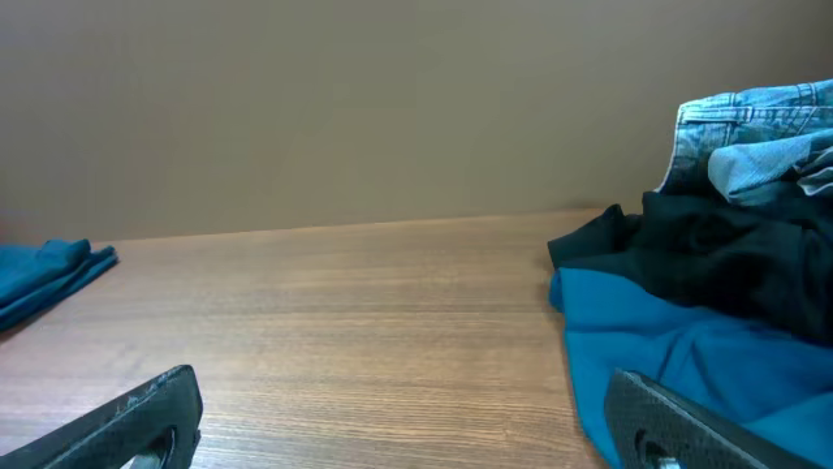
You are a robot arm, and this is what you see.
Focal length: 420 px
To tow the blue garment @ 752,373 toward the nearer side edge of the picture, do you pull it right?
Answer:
yes
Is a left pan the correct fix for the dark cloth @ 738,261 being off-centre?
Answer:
no
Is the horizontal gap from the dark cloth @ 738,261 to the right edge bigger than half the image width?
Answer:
no
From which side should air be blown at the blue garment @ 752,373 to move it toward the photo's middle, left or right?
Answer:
right
